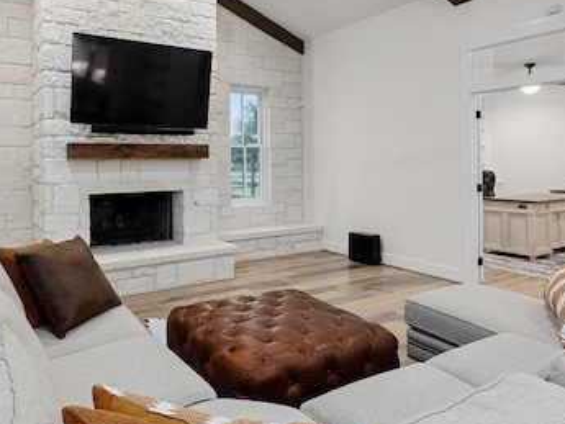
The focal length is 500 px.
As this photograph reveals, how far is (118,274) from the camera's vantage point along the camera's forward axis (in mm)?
4258

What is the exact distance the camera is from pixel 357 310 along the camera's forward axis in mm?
4130

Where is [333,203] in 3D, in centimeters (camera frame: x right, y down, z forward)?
(61, -12, 643)

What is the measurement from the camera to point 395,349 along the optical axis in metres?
2.45

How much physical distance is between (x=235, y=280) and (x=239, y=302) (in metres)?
2.22

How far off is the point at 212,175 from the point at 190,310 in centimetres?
254

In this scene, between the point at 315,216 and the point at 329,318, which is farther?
the point at 315,216

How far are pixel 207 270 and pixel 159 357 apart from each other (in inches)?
112

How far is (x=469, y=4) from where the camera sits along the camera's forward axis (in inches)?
185

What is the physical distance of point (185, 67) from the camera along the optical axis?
468 cm

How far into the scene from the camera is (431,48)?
5052 millimetres

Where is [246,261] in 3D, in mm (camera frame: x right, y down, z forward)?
(-448, 563, 5889)

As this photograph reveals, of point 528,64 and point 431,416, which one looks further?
point 528,64

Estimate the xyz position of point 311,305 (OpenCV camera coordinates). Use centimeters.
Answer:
(14, 50, 278)

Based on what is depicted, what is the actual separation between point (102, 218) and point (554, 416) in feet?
15.1

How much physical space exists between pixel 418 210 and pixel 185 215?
241 cm

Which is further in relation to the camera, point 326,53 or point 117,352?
point 326,53

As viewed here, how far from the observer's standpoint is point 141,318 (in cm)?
375

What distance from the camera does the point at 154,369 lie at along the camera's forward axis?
74.1 inches

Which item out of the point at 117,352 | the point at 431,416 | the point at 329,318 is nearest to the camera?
the point at 431,416

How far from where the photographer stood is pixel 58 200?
4155mm

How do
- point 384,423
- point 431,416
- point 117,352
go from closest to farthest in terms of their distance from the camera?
1. point 431,416
2. point 384,423
3. point 117,352

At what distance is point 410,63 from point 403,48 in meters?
0.19
